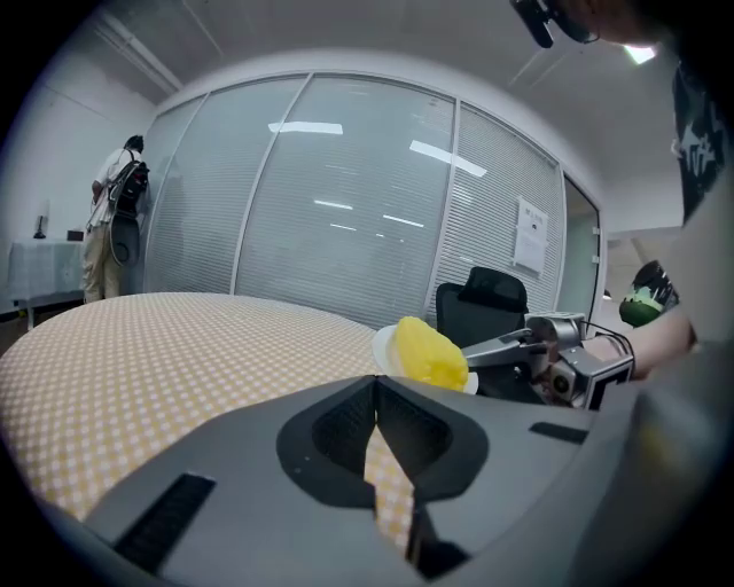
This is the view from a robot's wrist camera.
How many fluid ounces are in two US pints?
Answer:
32 fluid ounces
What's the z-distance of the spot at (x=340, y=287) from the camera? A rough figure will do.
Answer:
Around 875 mm.
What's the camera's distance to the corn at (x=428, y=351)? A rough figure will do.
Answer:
Around 130 mm.
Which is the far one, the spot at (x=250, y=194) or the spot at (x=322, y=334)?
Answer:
The spot at (x=250, y=194).
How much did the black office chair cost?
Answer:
Can't tell from the photo
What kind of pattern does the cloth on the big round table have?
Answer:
A yellow and white check
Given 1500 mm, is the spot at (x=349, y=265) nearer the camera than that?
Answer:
Yes.
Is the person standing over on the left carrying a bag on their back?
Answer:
Yes, they have a dark backpack on.
